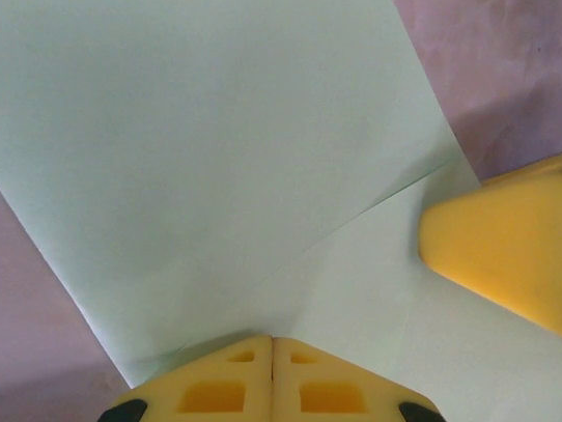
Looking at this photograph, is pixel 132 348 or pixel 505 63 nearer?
pixel 132 348

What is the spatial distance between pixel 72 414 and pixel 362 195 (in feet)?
0.264

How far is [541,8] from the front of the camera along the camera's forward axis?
142 millimetres

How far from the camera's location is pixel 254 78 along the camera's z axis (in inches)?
3.48

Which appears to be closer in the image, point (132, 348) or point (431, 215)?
point (132, 348)

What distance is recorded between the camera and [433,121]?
11.9 cm

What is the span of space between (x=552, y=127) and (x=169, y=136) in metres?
0.143

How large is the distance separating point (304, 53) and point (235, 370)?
0.229 ft

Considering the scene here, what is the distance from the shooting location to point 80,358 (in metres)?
0.075

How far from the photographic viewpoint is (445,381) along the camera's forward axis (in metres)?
0.132

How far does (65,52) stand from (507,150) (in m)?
0.134

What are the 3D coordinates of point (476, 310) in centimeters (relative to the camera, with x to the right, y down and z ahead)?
(6.5, 3.3, 13.8)

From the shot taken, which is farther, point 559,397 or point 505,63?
point 559,397

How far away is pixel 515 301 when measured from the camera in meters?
0.086

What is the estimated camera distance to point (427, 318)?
4.92 inches

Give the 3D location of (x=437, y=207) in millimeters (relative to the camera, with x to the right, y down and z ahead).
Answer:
(40, -1, 106)

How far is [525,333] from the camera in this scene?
15.5 centimetres
